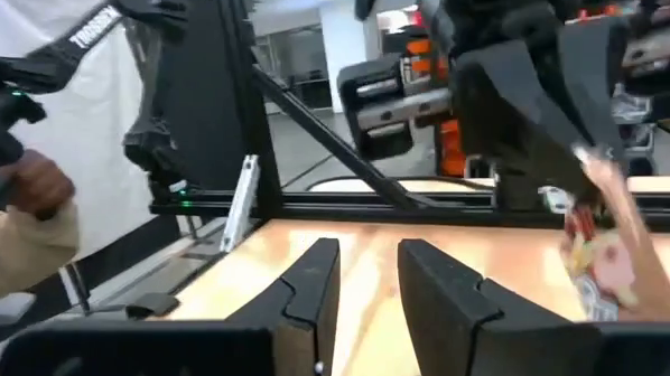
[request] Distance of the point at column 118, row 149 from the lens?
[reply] Maybe 202.8 cm.
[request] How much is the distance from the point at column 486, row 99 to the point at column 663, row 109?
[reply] Looks like 197.8 cm.
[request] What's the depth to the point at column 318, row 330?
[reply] 6.1 cm from the camera.
